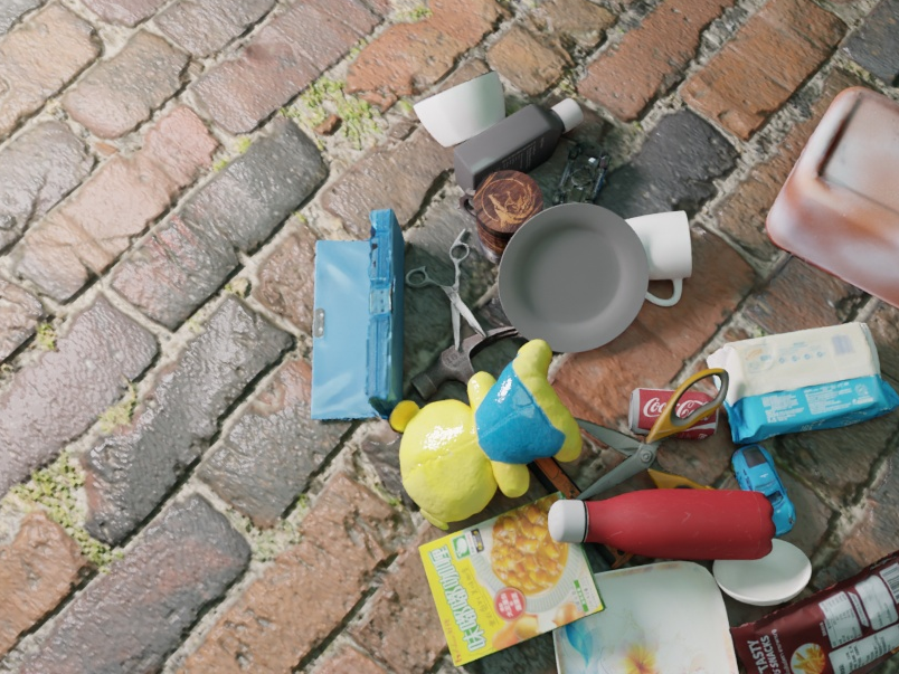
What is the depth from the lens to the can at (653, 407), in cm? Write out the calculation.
Edges: (628, 413), (717, 417)
Real span across the line of sight: about 10.2 cm
Span in pixels = sqrt((717 - 628)^2 + (417 - 413)^2) = 89 px
Focal length: about 1030 px
Distance = focal length * real span / span in pixels = 1030 * 10.2 / 89 = 118.0 cm
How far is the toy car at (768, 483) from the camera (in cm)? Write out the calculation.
Edges: (744, 445), (784, 534)
Real span across the line of sight: about 11.0 cm
Span in pixels = sqrt((784 - 744)^2 + (534 - 445)^2) = 98 px
Distance = focal length * real span / span in pixels = 1030 * 11.0 / 98 = 115.6 cm
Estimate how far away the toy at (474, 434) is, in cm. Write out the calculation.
Edges: (402, 485), (566, 407)
Real span across the line of sight: about 19.5 cm
Span in pixels = sqrt((566 - 402)^2 + (485 - 407)^2) = 182 px
Distance = focal length * real span / span in pixels = 1030 * 19.5 / 182 = 110.4 cm
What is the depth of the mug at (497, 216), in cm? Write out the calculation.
Edges: (536, 182), (482, 249)
Real span across the line of sight: about 10.3 cm
Span in pixels = sqrt((536 - 482)^2 + (249 - 182)^2) = 86 px
Distance = focal length * real span / span in pixels = 1030 * 10.3 / 86 = 123.4 cm
